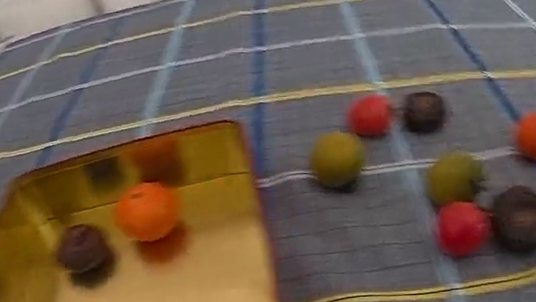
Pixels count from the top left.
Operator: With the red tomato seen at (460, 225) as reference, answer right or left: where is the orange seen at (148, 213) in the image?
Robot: left
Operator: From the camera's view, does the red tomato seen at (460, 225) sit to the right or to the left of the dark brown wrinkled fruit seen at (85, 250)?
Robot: right
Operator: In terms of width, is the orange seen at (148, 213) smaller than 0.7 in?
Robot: no
